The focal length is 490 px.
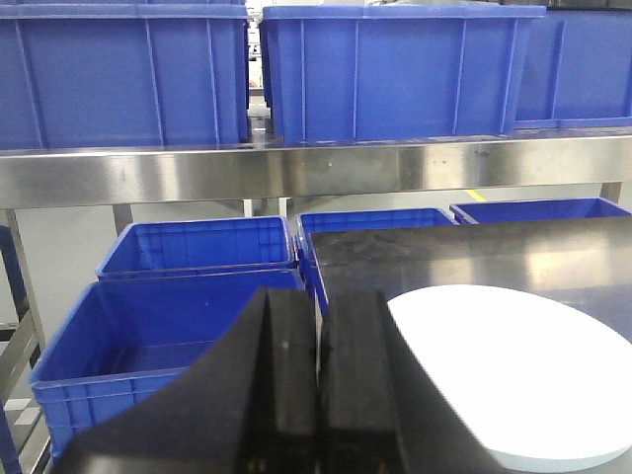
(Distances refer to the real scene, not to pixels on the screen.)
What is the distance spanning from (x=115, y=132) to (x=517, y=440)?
515 mm

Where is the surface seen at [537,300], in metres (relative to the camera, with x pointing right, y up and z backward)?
(0.189, -0.070, -0.397)

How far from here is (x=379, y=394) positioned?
0.077 m

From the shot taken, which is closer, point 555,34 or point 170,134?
point 170,134

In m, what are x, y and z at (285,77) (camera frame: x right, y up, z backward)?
(-0.026, 0.179, -0.627)

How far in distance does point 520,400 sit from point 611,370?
7.1cm

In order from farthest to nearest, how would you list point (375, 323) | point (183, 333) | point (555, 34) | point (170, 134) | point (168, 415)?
point (183, 333) > point (555, 34) > point (170, 134) > point (375, 323) > point (168, 415)

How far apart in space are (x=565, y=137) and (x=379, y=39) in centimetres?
26.3

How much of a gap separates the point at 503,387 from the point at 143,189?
16.47 inches

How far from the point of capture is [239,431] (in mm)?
64

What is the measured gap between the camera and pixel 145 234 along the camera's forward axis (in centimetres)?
124.8

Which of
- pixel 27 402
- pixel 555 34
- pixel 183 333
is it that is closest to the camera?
pixel 555 34

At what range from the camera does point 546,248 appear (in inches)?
21.50

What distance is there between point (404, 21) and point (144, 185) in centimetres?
37.1

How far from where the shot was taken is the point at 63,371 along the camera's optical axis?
82.2 cm

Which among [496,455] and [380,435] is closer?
[380,435]

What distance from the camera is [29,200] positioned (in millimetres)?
544

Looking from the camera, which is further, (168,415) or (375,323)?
(375,323)

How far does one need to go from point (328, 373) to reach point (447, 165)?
0.544 m

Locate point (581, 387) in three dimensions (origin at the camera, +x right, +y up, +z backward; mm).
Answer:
(176, -110, -311)

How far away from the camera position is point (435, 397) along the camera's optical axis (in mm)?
80

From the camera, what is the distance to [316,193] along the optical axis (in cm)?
58.1

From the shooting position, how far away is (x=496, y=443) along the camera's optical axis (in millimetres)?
268
